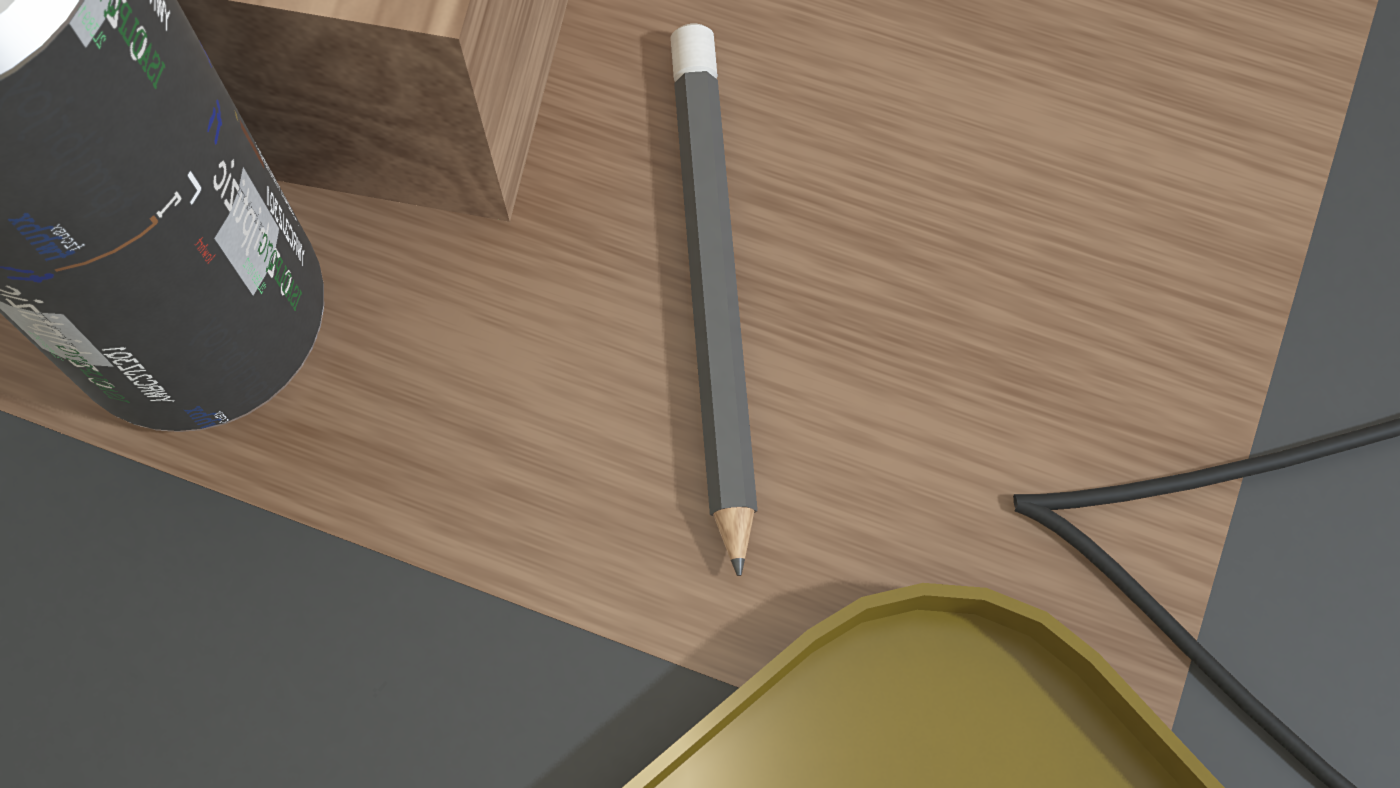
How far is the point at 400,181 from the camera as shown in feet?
1.113

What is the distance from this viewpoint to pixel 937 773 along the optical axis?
30.5 cm

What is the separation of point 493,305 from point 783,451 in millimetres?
66

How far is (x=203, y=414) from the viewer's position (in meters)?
0.321

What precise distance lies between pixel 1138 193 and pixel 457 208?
0.461ft

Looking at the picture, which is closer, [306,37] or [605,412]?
[306,37]

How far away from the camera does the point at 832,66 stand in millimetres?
358

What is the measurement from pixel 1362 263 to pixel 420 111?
0.625ft

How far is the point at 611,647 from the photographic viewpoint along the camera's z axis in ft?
1.041

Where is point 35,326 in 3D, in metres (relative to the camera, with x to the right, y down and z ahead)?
(-0.111, -0.011, 0.280)

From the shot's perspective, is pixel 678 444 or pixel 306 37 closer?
pixel 306 37

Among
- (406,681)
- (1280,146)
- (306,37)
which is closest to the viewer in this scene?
(306,37)

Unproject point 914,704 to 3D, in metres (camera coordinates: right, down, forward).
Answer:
(0.039, 0.057, 0.309)

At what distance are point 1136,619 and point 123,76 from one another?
20.2cm

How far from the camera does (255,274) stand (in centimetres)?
29.6

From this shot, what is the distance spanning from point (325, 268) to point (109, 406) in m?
0.051

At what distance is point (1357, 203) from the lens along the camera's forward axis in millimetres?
346

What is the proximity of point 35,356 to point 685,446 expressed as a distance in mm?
133

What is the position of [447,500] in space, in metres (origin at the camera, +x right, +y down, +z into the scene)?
(-0.049, 0.021, 0.327)

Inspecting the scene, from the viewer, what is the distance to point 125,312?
0.275m

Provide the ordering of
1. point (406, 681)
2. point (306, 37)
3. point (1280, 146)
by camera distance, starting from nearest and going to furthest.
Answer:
1. point (306, 37)
2. point (406, 681)
3. point (1280, 146)

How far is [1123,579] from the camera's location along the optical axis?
0.316m
